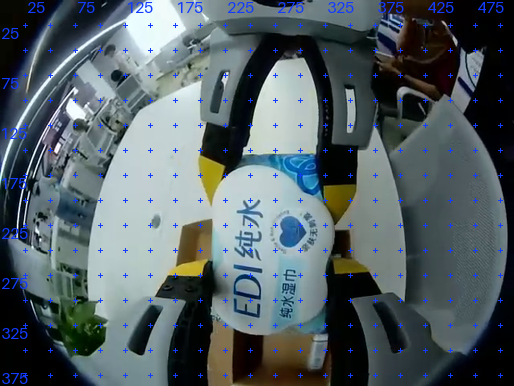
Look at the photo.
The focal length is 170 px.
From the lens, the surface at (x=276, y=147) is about 39.9 cm away.
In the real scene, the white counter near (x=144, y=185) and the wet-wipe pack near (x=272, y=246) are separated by 56.0 cm, point to point.
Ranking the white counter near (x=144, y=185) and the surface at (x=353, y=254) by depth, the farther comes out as the white counter near (x=144, y=185).
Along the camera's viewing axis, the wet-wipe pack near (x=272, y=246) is 9.0 cm out.
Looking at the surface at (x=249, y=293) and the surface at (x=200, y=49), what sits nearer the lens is the surface at (x=249, y=293).
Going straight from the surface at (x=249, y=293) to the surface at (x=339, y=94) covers 12.1 cm.
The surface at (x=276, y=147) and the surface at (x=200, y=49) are 389.4 cm apart.
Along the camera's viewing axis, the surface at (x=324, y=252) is 8.6 cm out.
